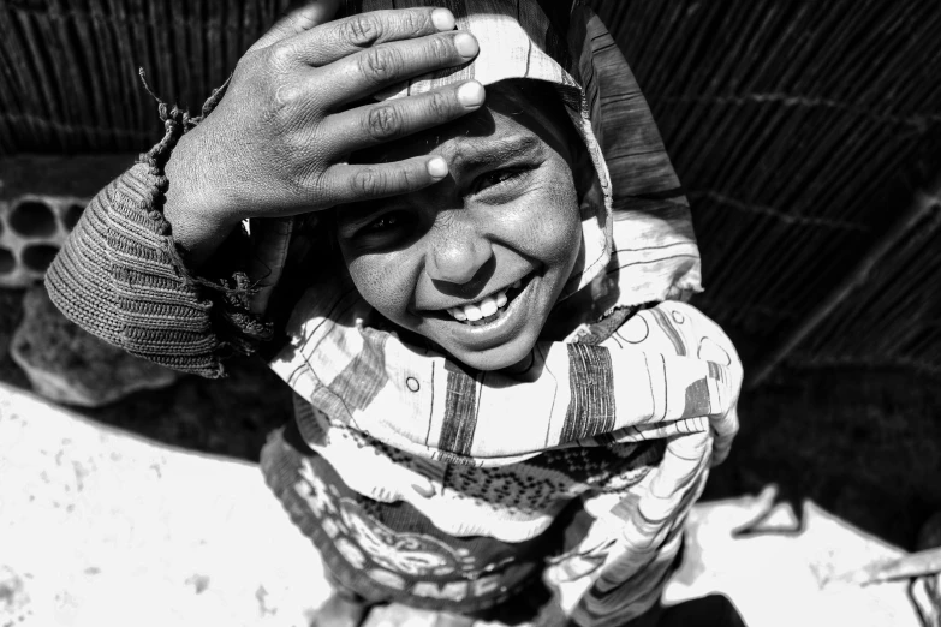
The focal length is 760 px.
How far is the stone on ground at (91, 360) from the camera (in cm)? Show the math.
Edge pixels: (27, 289), (173, 383)
True size ≈ 14.9 cm
Size in pixels = √((173 − 27)² + (383 − 289)²) = 174 px
Depth = focal length × true size / size in pixels = 760 × 14.9 / 174 = 65.1 cm
